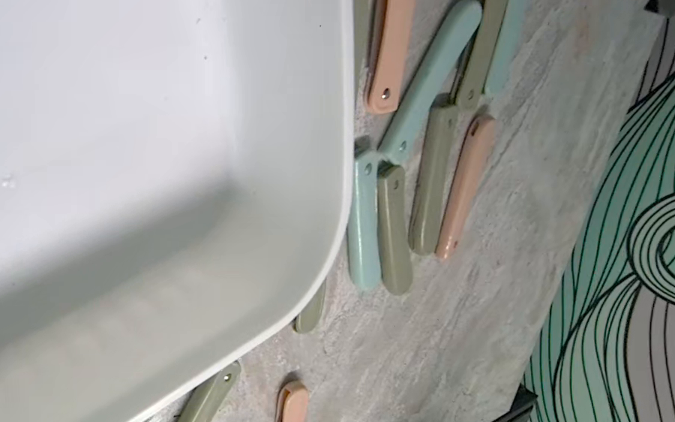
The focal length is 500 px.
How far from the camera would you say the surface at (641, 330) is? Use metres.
around 0.691 m
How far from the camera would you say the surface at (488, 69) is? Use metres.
around 0.395 m
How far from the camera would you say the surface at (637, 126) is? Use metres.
around 0.680 m
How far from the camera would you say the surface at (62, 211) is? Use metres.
around 0.190 m
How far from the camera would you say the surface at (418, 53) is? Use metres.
around 0.343 m
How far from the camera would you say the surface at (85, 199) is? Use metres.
around 0.197 m
